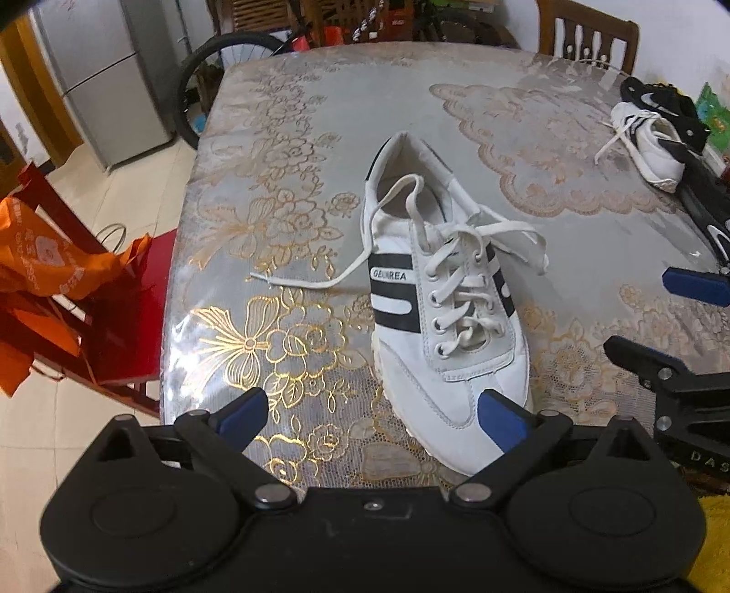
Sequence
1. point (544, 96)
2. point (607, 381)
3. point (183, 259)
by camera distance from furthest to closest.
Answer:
point (544, 96)
point (183, 259)
point (607, 381)

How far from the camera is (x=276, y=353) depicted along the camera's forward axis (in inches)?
9.26

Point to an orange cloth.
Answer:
[50, 269]

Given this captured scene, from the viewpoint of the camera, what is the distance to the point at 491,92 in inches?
16.96

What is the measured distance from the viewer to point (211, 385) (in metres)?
0.223

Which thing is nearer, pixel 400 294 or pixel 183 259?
pixel 400 294

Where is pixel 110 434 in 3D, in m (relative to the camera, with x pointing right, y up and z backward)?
(-0.074, -0.034, -0.070)

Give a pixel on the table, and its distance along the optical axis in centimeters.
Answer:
(320,114), 38.6 centimeters

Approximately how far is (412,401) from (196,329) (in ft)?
0.576

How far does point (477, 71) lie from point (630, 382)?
55.2 cm

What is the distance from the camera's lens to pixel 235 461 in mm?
71

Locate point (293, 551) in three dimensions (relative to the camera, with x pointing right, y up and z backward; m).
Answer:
(-0.014, -0.040, -0.046)

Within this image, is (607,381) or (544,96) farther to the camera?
(544,96)

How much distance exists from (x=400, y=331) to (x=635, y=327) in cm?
22.7

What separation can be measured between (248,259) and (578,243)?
30.8 cm

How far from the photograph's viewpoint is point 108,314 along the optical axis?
2.069 ft

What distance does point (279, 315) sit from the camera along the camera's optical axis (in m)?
0.249

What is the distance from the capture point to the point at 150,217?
1.308m

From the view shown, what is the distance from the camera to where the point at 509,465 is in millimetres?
69
